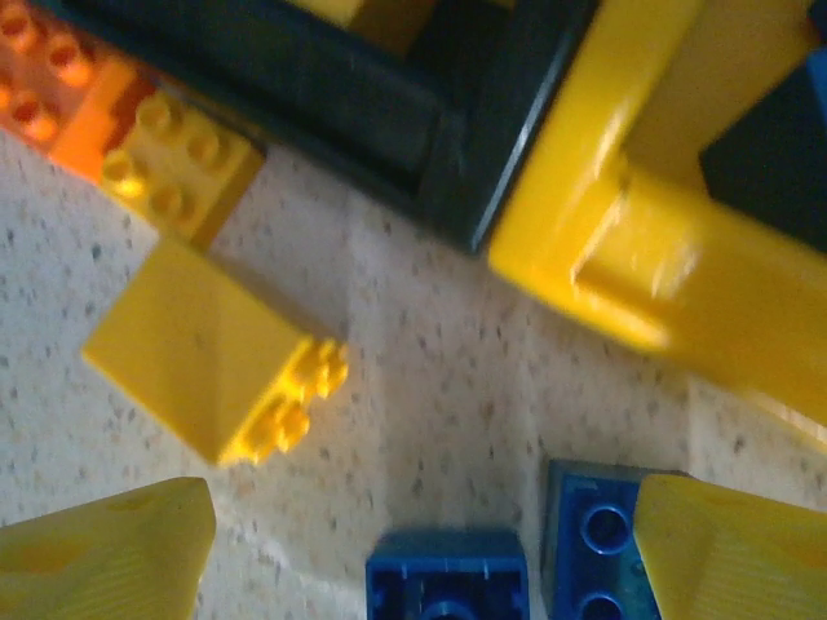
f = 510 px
Counting pixel rows from the top of the image, which of the orange-red lego brick at 70,93 or the blue brick at 427,574 has the higher row index?
The blue brick
Starting from the middle of the photo, should the arm slide left or right to touch the orange-red lego brick at 70,93?
Left
Suppose each object is pasted where the other one was. Is the blue brick at 427,574 now to the left or right of the orange-red lego brick at 70,93?
Left
If y counts upward from the bottom of the image, does min(y of the orange-red lego brick at 70,93, y of the blue brick at 427,574) equal the y of the orange-red lego brick at 70,93?
No
